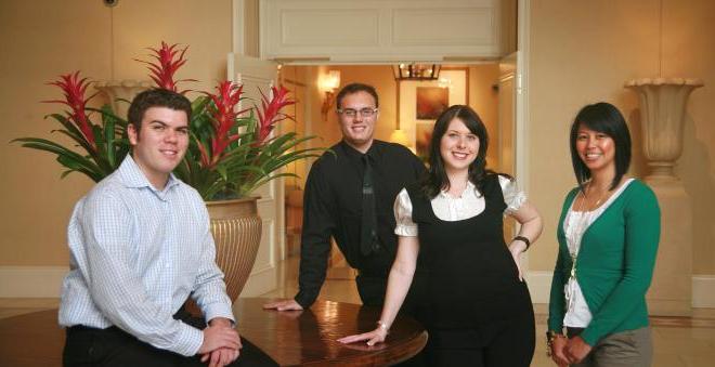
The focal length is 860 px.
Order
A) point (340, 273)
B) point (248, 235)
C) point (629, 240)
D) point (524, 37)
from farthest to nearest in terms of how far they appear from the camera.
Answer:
1. point (340, 273)
2. point (524, 37)
3. point (248, 235)
4. point (629, 240)

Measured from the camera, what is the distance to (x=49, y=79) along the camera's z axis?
7477 mm

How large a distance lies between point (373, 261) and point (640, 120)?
4290 millimetres

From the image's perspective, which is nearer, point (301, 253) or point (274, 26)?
point (301, 253)

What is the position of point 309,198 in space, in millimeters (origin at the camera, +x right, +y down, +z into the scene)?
(-189, 59, 3357)

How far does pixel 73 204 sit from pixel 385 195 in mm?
4951

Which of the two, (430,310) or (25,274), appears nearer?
(430,310)

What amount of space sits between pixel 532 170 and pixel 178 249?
17.1 ft

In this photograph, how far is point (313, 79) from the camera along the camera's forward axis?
11.4m

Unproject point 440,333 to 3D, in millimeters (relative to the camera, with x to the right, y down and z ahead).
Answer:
(250, 454, 2582)

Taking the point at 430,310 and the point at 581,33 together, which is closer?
the point at 430,310

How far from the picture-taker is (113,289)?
210 cm

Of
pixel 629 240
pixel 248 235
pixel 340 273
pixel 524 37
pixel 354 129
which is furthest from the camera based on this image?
pixel 340 273

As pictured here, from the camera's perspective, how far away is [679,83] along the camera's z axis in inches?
254

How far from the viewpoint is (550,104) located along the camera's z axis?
7.10m

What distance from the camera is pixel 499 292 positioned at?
8.45 feet

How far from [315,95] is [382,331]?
9.29 metres

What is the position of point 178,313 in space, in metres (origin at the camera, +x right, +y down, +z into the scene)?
(-0.50, 0.36, 2.38)

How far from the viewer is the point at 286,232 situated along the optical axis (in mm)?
10602

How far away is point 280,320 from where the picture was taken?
2.76 m

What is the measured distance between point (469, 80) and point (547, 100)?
587cm

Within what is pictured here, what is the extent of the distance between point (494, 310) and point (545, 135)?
4.75 meters

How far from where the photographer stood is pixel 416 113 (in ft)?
42.7
